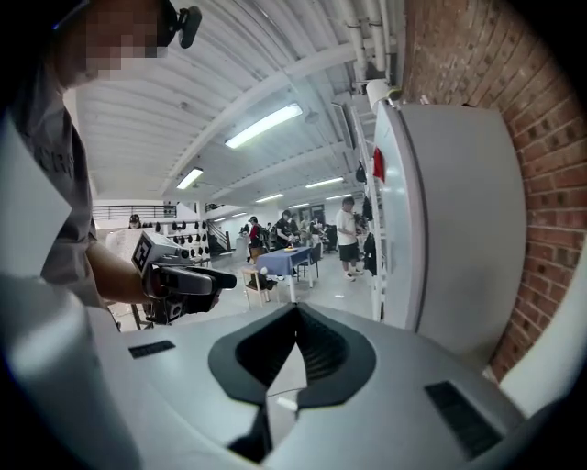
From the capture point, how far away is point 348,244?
2512 millimetres

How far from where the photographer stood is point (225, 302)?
2143 mm

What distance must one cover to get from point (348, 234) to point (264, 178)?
2941 millimetres

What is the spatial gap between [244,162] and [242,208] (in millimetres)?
1721

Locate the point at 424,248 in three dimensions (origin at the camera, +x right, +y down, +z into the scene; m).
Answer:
(0.375, 0.039, 0.322)

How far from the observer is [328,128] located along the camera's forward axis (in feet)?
6.983

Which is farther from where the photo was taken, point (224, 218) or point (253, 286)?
point (224, 218)

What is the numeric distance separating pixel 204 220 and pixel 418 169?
5.068 meters

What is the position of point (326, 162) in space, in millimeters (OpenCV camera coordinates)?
(821, -1969, 3440)

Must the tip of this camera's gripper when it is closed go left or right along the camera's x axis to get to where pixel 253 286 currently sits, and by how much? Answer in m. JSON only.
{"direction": "left", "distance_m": 0.578}

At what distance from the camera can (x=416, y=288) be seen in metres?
0.335

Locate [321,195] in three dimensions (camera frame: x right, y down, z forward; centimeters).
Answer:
(83.7, -130.9, 451.0)

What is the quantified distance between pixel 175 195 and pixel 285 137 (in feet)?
12.682

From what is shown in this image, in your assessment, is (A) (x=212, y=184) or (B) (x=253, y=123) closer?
(B) (x=253, y=123)

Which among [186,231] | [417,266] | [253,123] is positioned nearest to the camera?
[417,266]

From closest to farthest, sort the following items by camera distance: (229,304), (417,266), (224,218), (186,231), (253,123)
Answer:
(417,266)
(253,123)
(229,304)
(186,231)
(224,218)

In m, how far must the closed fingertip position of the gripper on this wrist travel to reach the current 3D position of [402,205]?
0.484

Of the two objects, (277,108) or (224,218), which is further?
(224,218)

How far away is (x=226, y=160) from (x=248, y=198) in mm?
1828

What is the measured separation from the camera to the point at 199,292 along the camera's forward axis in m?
0.164

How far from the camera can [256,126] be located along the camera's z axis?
1.460 m

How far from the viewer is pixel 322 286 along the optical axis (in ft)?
8.099

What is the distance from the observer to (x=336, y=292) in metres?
2.164

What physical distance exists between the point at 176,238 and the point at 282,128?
395.2 cm

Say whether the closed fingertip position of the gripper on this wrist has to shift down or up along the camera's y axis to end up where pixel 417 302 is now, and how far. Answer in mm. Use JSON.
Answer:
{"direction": "down", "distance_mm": 163}

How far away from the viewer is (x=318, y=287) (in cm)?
244.0

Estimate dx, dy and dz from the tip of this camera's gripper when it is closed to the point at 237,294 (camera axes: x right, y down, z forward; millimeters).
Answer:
(-1152, 1103, 2358)
